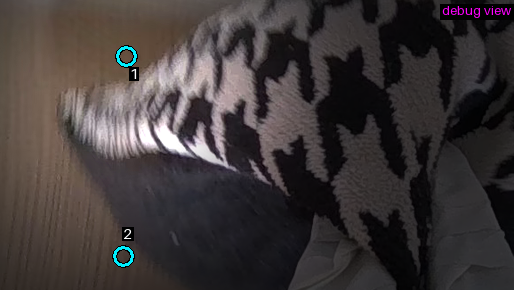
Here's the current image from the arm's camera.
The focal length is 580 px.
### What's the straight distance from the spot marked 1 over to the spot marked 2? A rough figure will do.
about 15 centimetres

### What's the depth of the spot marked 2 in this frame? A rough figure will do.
about 46 centimetres

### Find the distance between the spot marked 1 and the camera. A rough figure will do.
about 46 centimetres

